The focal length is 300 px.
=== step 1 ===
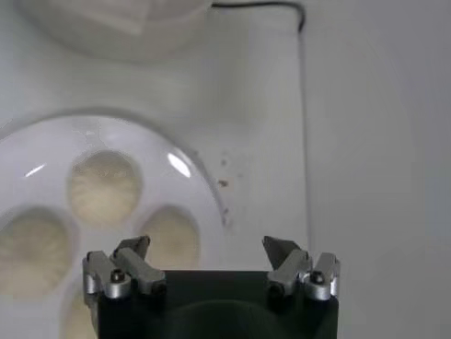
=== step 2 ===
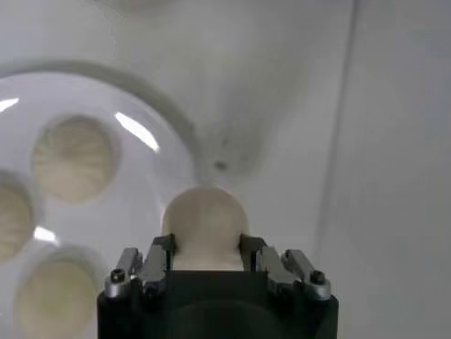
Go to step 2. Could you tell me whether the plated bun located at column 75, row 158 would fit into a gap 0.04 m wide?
No
